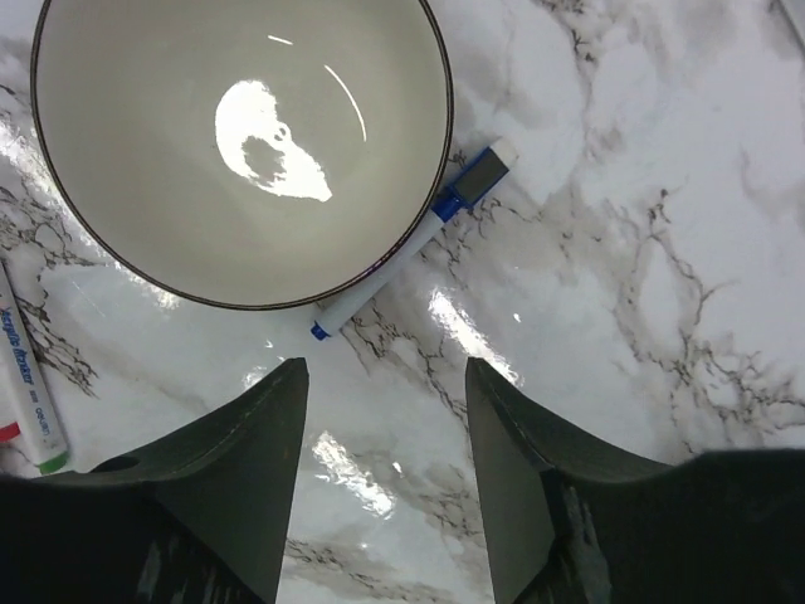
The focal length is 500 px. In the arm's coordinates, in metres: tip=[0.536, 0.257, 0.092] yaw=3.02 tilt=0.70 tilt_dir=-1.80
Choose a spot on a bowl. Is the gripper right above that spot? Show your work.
Bowl: pixel (247, 150)
Where the gripper would land: (378, 322)
Gap right in the image ≈ -0.050 m
Gap up in the image ≈ 0.071 m
Image right, in the arm's axes = (cos(yaw), sin(yaw)) = (cos(3.02), sin(3.02)) = (-0.993, 0.121)
Image up, in the arm's axes = (-sin(yaw), cos(yaw)) = (-0.121, -0.993)
Move = gap right · image right + gap up · image up = -0.050 · (-0.993, 0.121) + 0.071 · (-0.121, -0.993) = (0.041, -0.077) m
Target = tip + move = (0.536, 0.257) + (0.041, -0.077) = (0.577, 0.180) m
Length of the move = √(0.041² + (-0.077)²) = 0.087 m
Lined up (within 0.02 m)? 0.087 ≥ 0.02, so no
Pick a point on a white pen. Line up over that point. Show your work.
White pen: pixel (491, 166)
Where the gripper would land: (378, 322)
Gap right in the image ≈ 0.045 m
Gap up in the image ≈ 0.064 m
Image right, in the arm's axes = (cos(yaw), sin(yaw)) = (cos(3.02), sin(3.02)) = (-0.993, 0.121)
Image up, in the arm's axes = (-sin(yaw), cos(yaw)) = (-0.121, -0.993)
Move = gap right · image right + gap up · image up = 0.045 · (-0.993, 0.121) + 0.064 · (-0.121, -0.993) = (-0.052, -0.058) m
Target = tip + move = (0.536, 0.257) + (-0.052, -0.058) = (0.484, 0.199) m
Length of the move = √((-0.052)² + (-0.058)²) = 0.078 m
Lined up to begin with (within 0.02 m)? 0.078 ≥ 0.02, so no
